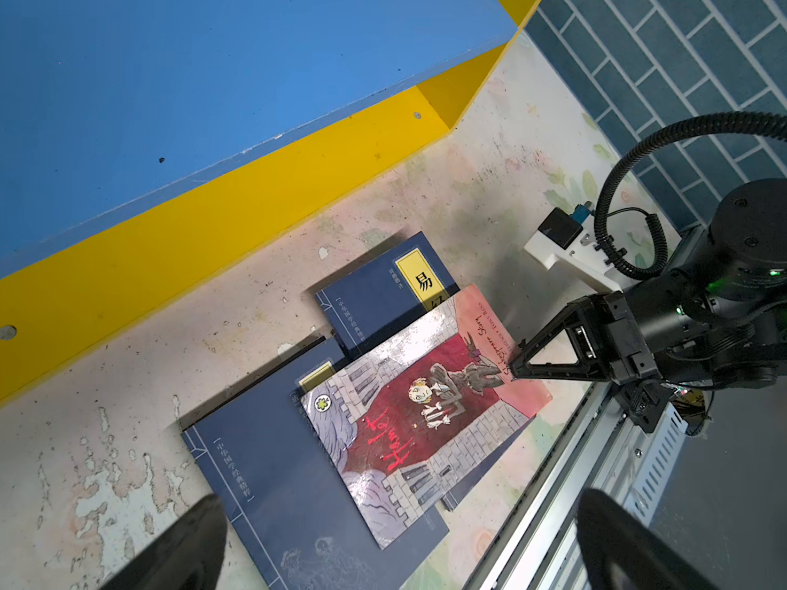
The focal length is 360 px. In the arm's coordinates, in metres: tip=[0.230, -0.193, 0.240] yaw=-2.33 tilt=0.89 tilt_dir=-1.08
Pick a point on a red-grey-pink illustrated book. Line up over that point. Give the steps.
Red-grey-pink illustrated book: pixel (417, 410)
Going straight down, the gripper lands at: (293, 468)
Gap right in the image ≈ 0.103 m
Gap up in the image ≈ 0.043 m
Image right, in the arm's axes = (cos(yaw), sin(yaw)) = (cos(-2.33), sin(-2.33)) = (-0.688, -0.725)
Image up, in the arm's axes = (-sin(yaw), cos(yaw)) = (0.725, -0.688)
Move = gap right × image right + gap up × image up = 0.103 × (-0.688, -0.725) + 0.043 × (0.725, -0.688) = (-0.040, -0.104) m
New position = tip + move = (0.230, -0.193) + (-0.040, -0.104) = (0.190, -0.297) m
Distance to move = √((-0.040)² + (-0.104)²) = 0.111 m
Lined up already (within 0.02 m)? 0.111 ≥ 0.02, so no
